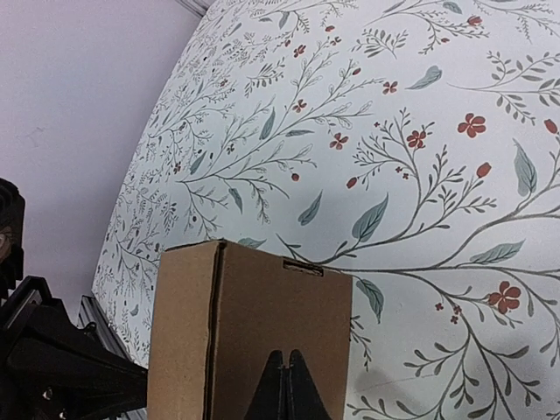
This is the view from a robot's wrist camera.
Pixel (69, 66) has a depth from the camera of 0.447 m.
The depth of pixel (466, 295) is 0.121 m.
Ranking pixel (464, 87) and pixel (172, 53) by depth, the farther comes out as pixel (172, 53).
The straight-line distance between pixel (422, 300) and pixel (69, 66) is 0.673 m.
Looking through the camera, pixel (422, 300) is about 0.135 m away.
